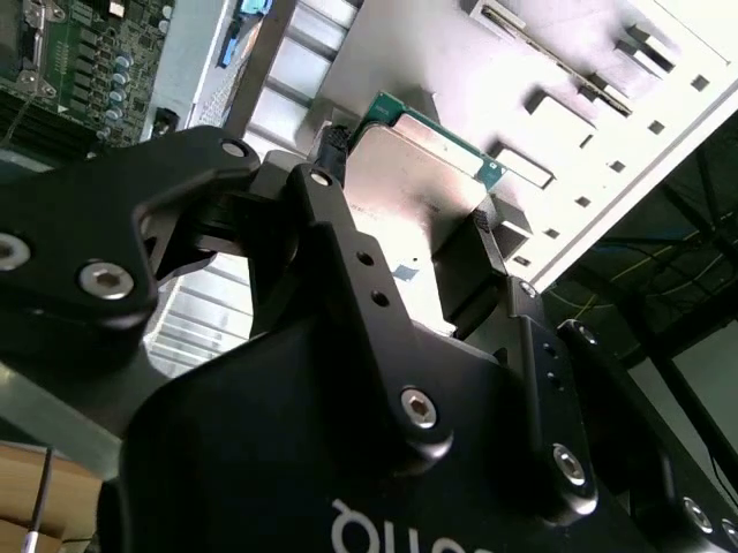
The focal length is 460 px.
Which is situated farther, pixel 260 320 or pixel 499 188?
pixel 499 188

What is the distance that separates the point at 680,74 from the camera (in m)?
0.34

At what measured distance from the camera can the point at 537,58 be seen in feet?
1.07

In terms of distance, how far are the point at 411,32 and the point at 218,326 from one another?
1.164ft

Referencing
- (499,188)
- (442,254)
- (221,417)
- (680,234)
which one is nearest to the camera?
(221,417)

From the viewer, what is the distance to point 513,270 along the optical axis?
46.2 cm

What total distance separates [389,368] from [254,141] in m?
0.34

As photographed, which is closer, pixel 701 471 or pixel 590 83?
pixel 701 471

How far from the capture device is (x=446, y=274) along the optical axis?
153 millimetres

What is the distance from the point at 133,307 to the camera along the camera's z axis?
0.203ft

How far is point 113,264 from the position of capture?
0.07 metres

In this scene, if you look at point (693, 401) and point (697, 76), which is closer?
point (697, 76)

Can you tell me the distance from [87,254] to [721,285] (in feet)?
6.33

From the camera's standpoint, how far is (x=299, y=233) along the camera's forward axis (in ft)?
0.33

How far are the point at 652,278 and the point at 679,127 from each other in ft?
4.43

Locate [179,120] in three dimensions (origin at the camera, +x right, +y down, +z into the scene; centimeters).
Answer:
(-7.7, -6.4, 18.8)

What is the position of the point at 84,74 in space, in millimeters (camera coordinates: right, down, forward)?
(-196, -140, 314)

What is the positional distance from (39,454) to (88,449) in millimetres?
1178

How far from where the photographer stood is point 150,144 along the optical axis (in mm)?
92

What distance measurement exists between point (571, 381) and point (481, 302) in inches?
1.67

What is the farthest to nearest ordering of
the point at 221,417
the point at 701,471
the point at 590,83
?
the point at 590,83, the point at 701,471, the point at 221,417

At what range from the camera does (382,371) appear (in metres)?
0.07

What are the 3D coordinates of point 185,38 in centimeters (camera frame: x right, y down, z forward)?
(-6.7, -8.7, 16.7)
